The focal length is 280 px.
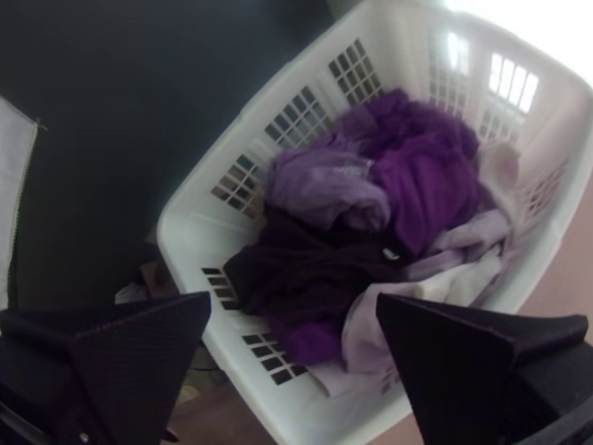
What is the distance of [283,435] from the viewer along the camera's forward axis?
226 mm

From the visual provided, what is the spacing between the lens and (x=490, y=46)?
0.873 ft

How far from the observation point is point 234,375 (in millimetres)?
267

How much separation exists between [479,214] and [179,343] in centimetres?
34.3

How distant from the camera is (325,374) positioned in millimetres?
317

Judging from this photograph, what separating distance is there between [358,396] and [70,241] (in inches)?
22.64

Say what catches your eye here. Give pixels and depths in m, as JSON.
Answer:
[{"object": "bright purple cloth", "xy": [427, 185], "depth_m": 0.316}, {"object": "light purple cloth", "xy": [320, 185], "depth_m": 0.336}, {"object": "pale pink cloth", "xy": [367, 330], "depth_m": 0.282}, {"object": "very dark cloth", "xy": [313, 264], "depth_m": 0.290}]

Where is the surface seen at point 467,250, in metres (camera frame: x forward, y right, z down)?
(0.282, 0.195, 0.031)

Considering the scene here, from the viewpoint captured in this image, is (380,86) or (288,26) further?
(288,26)

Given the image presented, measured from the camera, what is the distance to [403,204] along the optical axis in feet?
1.049

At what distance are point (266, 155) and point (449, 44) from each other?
349 mm

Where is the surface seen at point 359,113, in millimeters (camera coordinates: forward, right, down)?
(427, 102, -176)

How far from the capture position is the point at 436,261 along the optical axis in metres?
0.290

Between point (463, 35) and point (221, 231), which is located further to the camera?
point (221, 231)

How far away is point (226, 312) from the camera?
337 millimetres

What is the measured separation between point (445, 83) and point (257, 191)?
0.377 metres

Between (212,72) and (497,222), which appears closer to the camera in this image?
(497,222)

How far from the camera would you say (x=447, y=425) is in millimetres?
55
